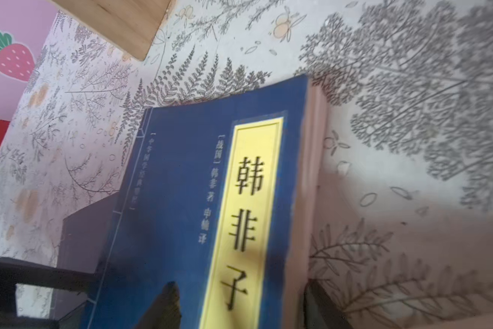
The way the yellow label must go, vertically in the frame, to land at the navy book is up.
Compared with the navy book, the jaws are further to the right in the image.
